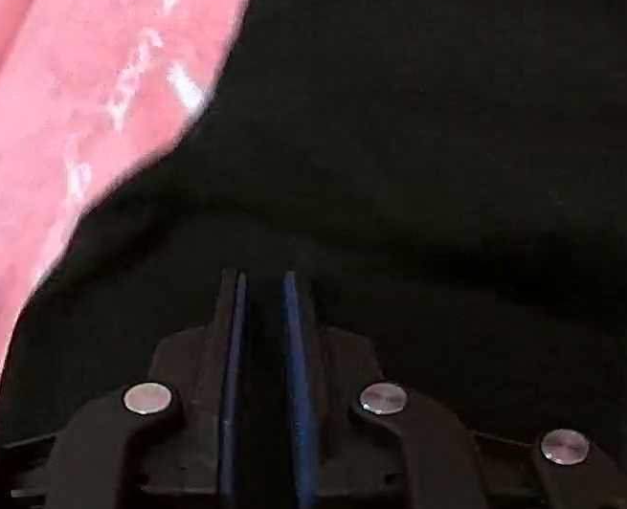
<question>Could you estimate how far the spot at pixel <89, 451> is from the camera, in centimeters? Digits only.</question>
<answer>7.0</answer>
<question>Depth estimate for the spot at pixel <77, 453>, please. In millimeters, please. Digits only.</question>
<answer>70</answer>
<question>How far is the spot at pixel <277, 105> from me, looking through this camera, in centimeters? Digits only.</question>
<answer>13.7</answer>
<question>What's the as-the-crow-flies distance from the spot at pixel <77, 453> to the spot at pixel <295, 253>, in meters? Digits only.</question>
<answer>0.070</answer>
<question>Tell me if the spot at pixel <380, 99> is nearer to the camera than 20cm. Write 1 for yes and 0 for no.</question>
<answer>1</answer>
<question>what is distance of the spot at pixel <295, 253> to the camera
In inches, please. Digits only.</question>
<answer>5.1</answer>
